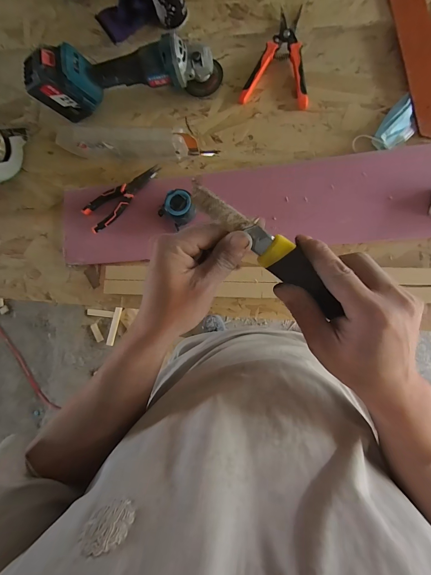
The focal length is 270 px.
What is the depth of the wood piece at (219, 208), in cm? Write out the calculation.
Edge pixels: (192, 182), (255, 225)
Real span across the view ≈ 6.0 cm
Apparent span = √((255 - 192)² + (225 - 182)²) = 76 px
Depth = focal length × real span / apparent span = 270 × 6.0 / 76 = 21.3 cm
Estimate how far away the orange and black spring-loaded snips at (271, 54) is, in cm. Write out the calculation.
Edge pixels: (301, 4), (240, 103)
Real span across the view ≈ 23.4 cm
Apparent span = √((301 - 240)² + (103 - 4)²) = 116 px
Depth = focal length × real span / apparent span = 270 × 23.4 / 116 = 54.5 cm
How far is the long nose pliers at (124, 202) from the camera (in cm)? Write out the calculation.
Edge pixels: (89, 214), (156, 166)
Real span across the view ≈ 17.4 cm
Apparent span = √((156 - 89)² + (214 - 166)²) = 82 px
Depth = focal length × real span / apparent span = 270 × 17.4 / 82 = 57.3 cm
